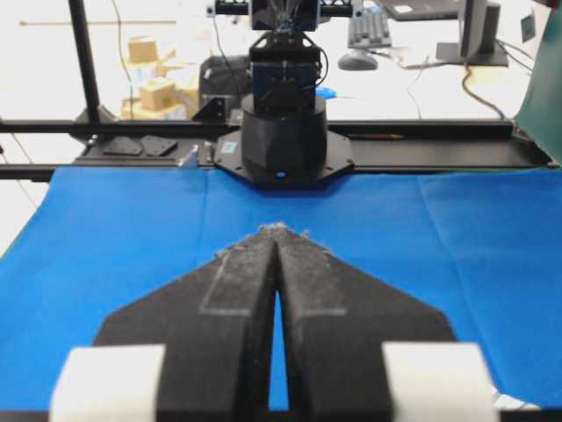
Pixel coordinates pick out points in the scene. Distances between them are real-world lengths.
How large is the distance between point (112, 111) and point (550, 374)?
769mm

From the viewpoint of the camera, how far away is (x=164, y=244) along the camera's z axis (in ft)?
2.156

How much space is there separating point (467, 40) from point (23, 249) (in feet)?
3.821

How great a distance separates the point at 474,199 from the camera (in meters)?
0.742

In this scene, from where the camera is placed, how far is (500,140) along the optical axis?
0.922 meters

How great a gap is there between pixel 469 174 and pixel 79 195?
527mm

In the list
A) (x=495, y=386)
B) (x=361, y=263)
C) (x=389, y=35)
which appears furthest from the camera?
(x=389, y=35)

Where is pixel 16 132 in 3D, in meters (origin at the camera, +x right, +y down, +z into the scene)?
(-0.442, -0.148, 0.964)

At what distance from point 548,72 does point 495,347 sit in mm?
502

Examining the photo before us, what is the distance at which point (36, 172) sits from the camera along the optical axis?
838mm

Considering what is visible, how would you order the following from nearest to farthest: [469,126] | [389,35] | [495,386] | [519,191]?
[495,386]
[519,191]
[469,126]
[389,35]

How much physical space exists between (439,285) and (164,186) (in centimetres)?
38.2

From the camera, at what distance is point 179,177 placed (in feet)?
2.598

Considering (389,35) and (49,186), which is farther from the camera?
(389,35)

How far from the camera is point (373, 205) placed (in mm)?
734

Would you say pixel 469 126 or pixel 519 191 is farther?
pixel 469 126

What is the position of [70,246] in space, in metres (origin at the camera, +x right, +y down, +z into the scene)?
(-0.236, 0.031, 0.650)

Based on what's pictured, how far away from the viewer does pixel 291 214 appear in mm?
716

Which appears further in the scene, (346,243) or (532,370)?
(346,243)

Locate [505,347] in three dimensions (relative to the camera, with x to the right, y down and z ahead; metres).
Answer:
(0.210, 0.118, 0.526)

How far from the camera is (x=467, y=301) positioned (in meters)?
0.579

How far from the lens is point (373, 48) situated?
1.469 metres

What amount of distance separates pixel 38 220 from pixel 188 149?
27.2 centimetres
